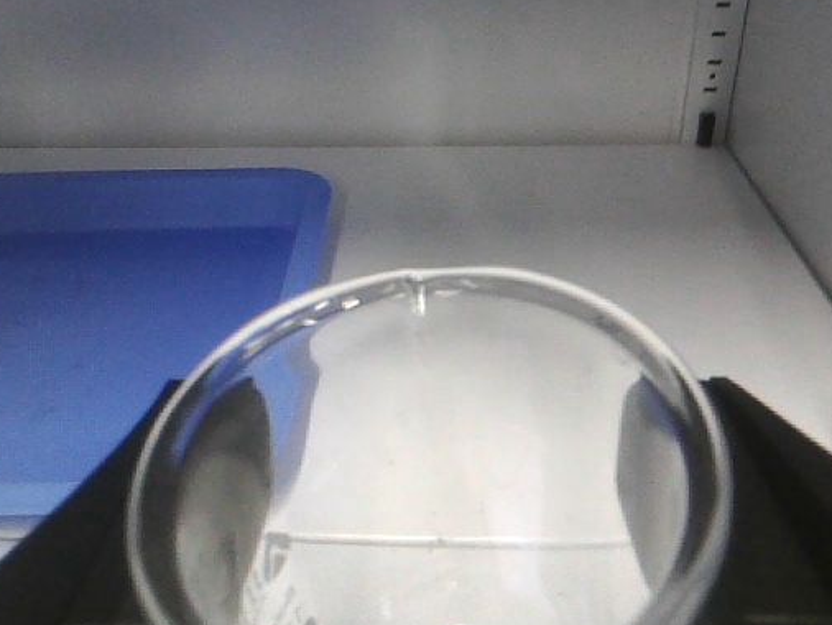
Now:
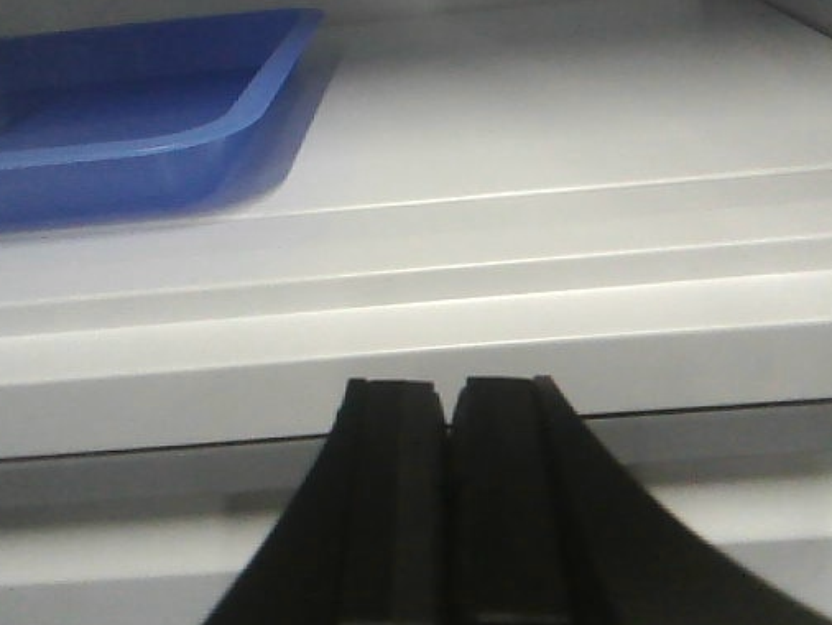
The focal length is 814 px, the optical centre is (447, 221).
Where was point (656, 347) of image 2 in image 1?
out of view
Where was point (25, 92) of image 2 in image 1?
[22, 234]
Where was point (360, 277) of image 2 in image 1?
out of view
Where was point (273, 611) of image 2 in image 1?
on the gripper
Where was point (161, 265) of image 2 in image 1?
hidden
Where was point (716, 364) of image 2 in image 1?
out of view
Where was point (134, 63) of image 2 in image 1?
[134, 210]
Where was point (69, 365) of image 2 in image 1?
out of view
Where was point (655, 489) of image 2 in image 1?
out of view
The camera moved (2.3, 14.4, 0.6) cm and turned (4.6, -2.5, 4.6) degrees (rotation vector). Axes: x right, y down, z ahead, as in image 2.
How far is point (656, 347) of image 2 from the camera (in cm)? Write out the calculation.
In image 1: out of view, so can't triangulate
Estimated depth ≈ 20.2 cm
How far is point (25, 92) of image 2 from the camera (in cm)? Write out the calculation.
In image 1: (22, 234)
Lens distortion: small
Without the rotation = (22, 234) rotated by (-4.6, 2.5, -4.6) degrees = (69, 331)
Parallax in y = 331 - 92 = 239 px
Pixels from centre = 331 - 221 = 110 px
Depth = (focal length · move down - pixels from centre · move ahead) / parallax = (814 · 14.4 - 110 · 0.6) / 239 = (11721.6 - 66) / 239 = 11655.6 / 239 = 48.8 cm
